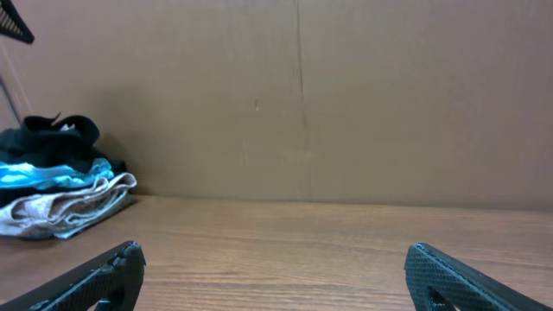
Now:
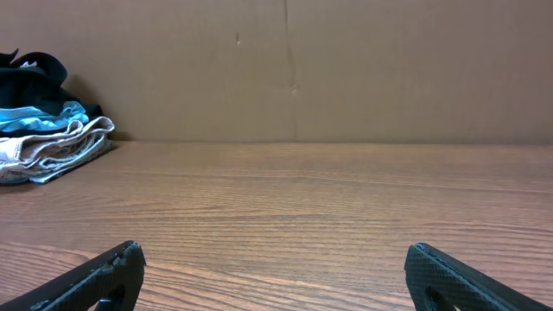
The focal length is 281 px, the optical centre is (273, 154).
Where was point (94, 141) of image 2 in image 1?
[117, 196]
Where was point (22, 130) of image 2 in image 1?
[54, 187]
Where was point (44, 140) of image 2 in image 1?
[72, 197]
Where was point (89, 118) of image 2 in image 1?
[114, 174]
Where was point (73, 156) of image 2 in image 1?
[96, 212]
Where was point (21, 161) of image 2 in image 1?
[49, 217]
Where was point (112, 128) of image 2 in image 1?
[134, 184]
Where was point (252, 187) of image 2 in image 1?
[267, 252]
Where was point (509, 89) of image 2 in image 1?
[521, 156]
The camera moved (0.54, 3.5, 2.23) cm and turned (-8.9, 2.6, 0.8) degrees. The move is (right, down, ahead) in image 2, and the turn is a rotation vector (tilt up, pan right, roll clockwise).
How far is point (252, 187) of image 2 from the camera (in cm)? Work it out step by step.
Match in image 1: (267, 252)
Lens distortion: small
With the camera's turn undone = (267, 252) rotated by (8.9, -2.6, -0.8) degrees = (256, 205)
Disparity in y = 205 - 187 = 18 px
Pixels from centre = 205 - 154 = 51 px
Depth = (focal length × move down - pixels from centre × move ahead) / disparity = (281 × 3.5 - 51 × 2.23) / 18 = (983.5 - 113.73) / 18 = 869.77 / 18 = 48.3 cm
